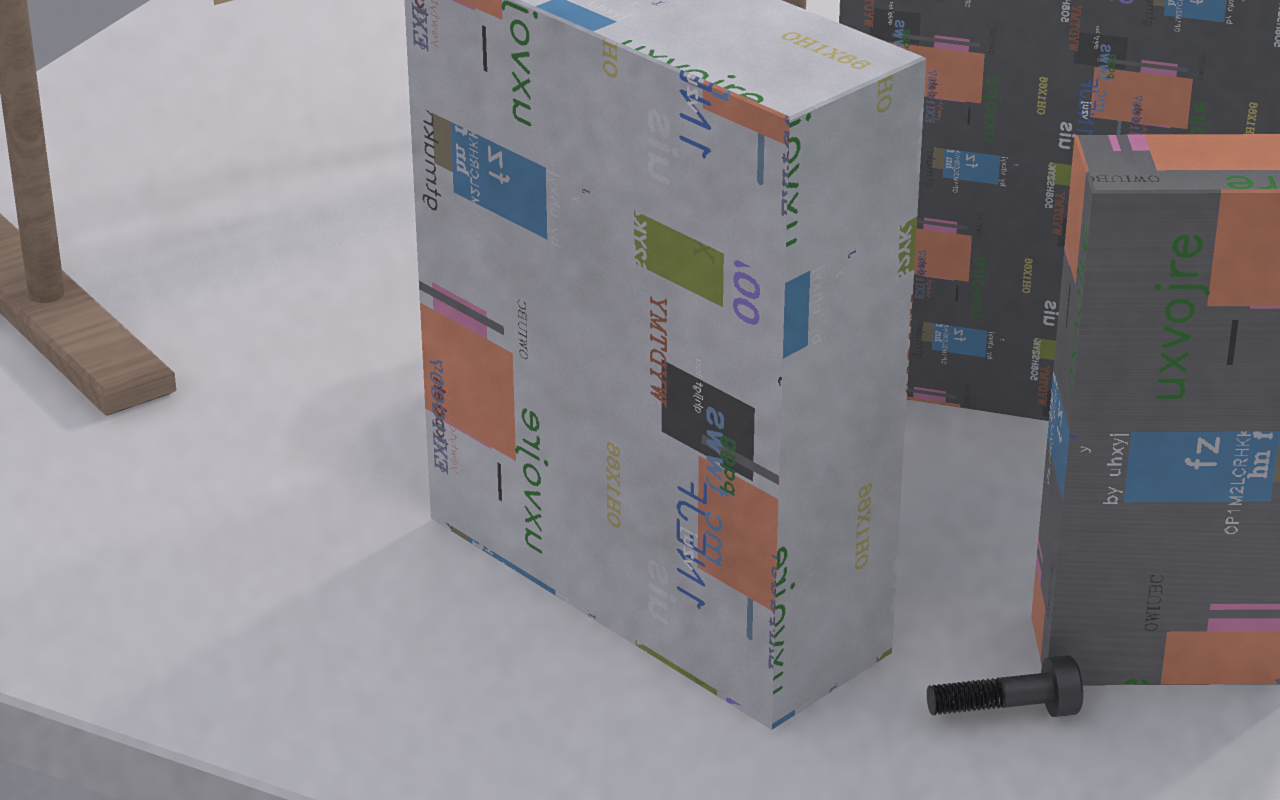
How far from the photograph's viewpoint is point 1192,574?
0.872m

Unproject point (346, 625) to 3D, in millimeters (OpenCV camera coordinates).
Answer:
(-98, 76, 925)

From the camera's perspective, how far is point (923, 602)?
935 mm

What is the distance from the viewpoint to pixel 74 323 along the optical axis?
42.17 inches

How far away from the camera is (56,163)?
1.213 m

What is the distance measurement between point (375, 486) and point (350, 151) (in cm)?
26.9

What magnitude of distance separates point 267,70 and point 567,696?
497mm

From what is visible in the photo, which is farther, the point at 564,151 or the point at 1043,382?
the point at 1043,382

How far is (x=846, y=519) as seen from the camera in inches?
33.84

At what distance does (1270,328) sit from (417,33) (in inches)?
11.02

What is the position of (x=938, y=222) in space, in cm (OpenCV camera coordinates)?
(10.8, -6.4, 100.2)

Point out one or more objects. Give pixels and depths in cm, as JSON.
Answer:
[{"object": "box", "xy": [673, 320], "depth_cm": 83.3}]

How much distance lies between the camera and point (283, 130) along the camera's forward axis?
124.0cm

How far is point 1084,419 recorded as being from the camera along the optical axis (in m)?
0.841

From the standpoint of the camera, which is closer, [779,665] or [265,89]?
[779,665]

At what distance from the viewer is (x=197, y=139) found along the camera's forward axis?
1.233m

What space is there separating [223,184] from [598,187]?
39.9cm

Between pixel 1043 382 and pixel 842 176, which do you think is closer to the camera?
pixel 842 176
